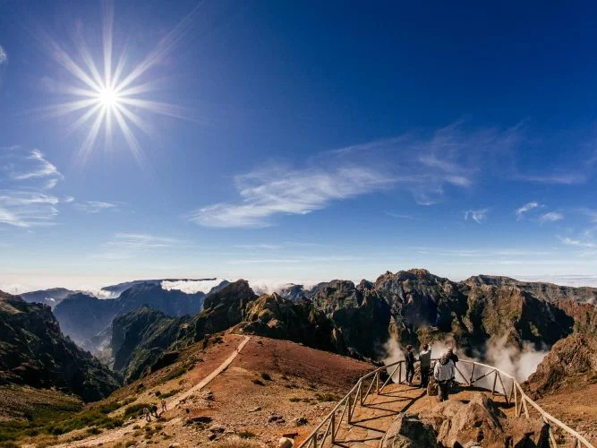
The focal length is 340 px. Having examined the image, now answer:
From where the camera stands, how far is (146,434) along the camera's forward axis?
2451 centimetres

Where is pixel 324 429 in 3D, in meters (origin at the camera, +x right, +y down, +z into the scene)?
(1.48, 11.69, 19.09)

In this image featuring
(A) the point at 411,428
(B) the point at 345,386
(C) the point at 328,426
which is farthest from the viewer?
(B) the point at 345,386

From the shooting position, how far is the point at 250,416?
91.4ft

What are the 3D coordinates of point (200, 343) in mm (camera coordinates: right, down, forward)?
(-21522, 26989, 75958)

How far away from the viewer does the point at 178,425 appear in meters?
25.6

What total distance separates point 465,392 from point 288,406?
16.7 m

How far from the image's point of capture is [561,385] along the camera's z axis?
2117 inches

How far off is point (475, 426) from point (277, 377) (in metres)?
36.6

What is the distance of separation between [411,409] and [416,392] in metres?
3.15

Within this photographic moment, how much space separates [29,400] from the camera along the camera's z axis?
7679cm

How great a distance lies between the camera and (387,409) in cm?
1969

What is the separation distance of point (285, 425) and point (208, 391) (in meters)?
15.9

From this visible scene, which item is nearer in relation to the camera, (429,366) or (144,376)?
(429,366)

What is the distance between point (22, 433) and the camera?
34.7m

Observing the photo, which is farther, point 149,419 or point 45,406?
point 45,406

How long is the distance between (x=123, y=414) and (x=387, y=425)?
2981 cm

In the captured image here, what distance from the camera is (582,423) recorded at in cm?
2194

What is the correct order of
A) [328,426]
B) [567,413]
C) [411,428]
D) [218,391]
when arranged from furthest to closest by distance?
[218,391] → [567,413] → [328,426] → [411,428]

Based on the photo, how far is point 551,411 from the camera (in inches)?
1106

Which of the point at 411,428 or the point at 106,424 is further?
the point at 106,424

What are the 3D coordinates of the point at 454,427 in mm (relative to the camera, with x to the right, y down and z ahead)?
(6222, 8215, 13395)

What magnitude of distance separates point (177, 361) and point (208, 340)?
295 inches
